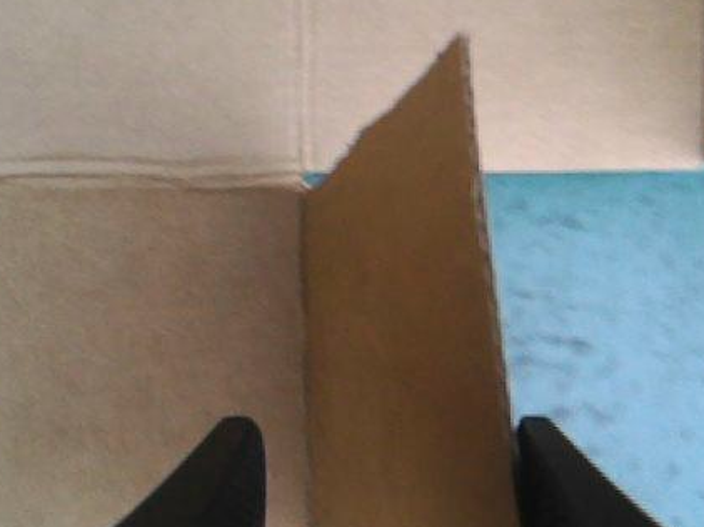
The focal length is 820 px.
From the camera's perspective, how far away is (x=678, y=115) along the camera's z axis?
0.230m

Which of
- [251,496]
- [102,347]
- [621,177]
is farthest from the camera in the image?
[621,177]

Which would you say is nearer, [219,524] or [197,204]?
[219,524]

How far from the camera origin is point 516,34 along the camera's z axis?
21.8cm

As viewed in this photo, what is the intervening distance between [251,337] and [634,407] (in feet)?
0.352

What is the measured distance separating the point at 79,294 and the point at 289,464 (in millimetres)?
63

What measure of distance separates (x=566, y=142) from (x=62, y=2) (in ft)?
0.427

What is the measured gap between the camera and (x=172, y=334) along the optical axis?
0.193 meters

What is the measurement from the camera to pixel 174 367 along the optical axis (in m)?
0.193

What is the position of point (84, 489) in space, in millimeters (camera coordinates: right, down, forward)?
(-60, 51, 188)

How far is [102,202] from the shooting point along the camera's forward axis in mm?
189

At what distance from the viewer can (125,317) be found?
0.190m

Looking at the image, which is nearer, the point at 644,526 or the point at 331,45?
the point at 644,526

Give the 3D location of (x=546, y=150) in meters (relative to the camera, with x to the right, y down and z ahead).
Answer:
(0.052, -0.030, 0.220)

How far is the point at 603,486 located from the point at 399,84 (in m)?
0.136

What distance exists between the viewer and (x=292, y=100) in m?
0.202

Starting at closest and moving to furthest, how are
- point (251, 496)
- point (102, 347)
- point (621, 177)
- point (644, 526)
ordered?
point (644, 526) < point (251, 496) < point (102, 347) < point (621, 177)

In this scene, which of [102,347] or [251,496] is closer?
[251,496]

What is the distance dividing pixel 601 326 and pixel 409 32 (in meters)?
0.094

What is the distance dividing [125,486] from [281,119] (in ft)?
0.305

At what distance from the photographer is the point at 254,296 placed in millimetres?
197

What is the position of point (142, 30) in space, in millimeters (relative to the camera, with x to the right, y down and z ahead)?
(-49, -54, 193)

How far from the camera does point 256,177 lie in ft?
0.651
